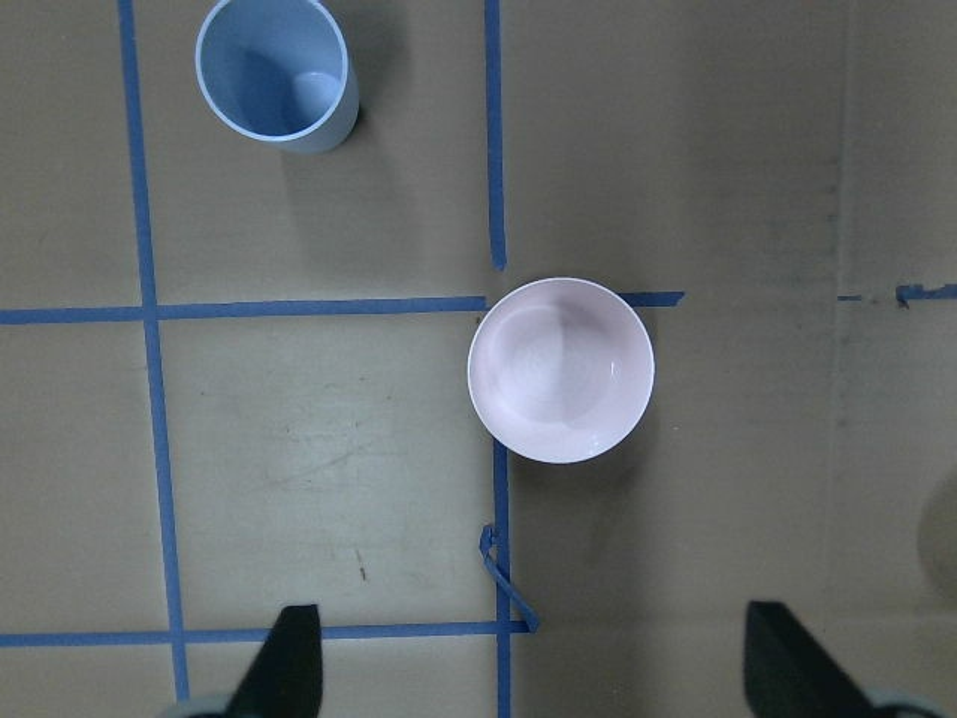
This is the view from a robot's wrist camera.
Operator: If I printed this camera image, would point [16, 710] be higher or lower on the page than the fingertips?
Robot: lower
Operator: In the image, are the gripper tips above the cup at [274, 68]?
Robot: no
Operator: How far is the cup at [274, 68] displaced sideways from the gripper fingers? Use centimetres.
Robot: left: 14.4
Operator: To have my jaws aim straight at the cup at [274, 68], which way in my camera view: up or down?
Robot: up
